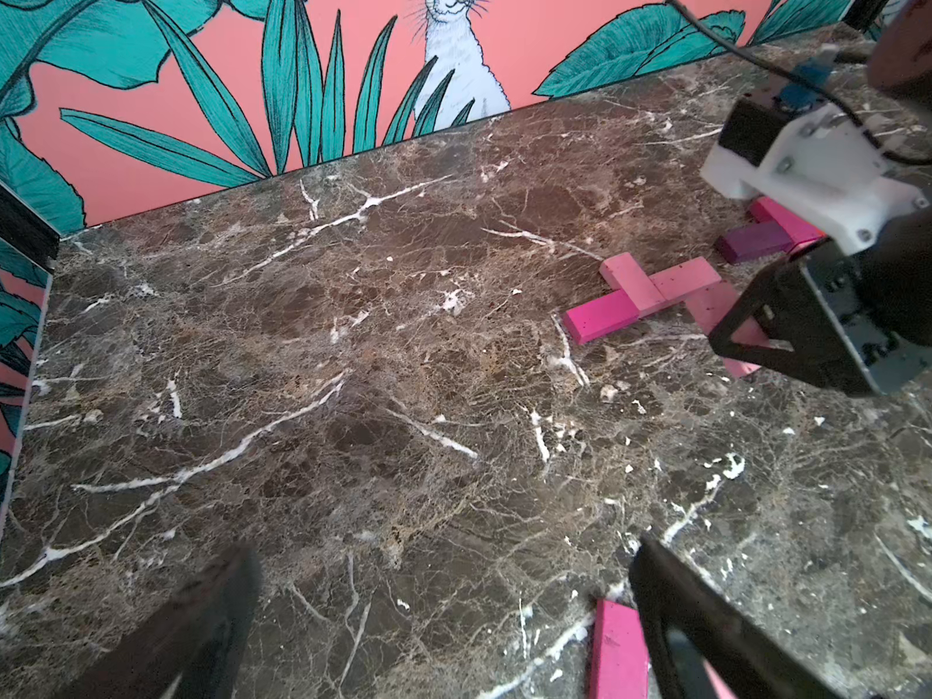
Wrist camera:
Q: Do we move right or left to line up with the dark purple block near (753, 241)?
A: right
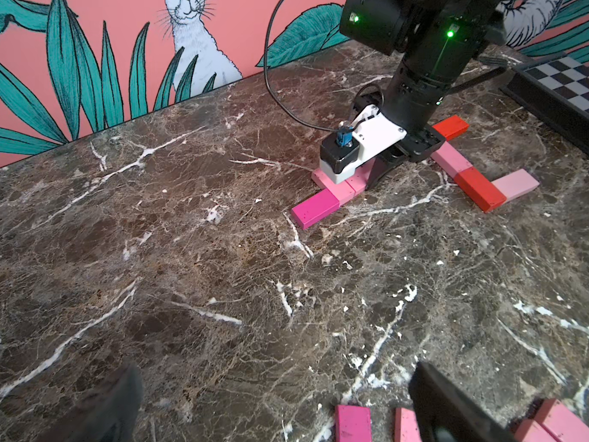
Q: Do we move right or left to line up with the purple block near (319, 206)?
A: right
